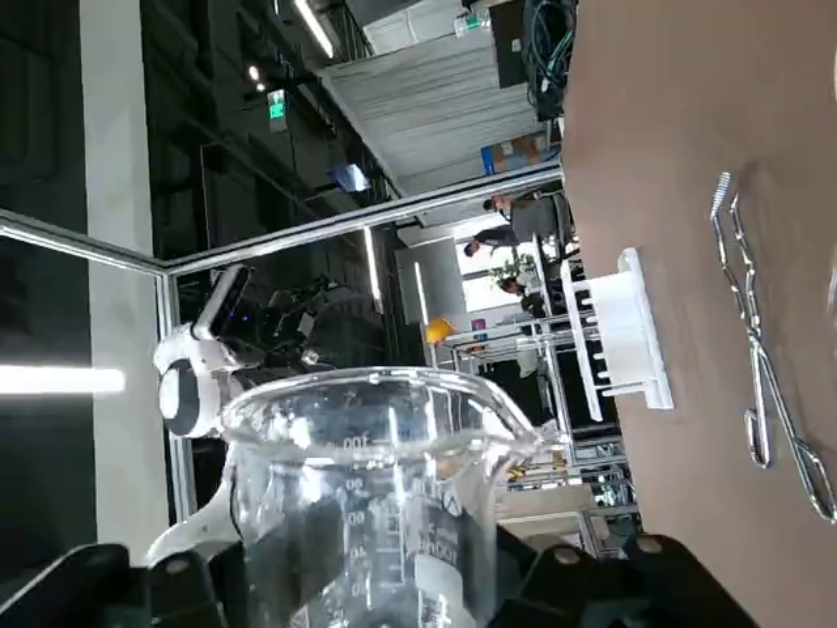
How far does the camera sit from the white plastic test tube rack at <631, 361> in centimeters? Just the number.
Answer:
67.6
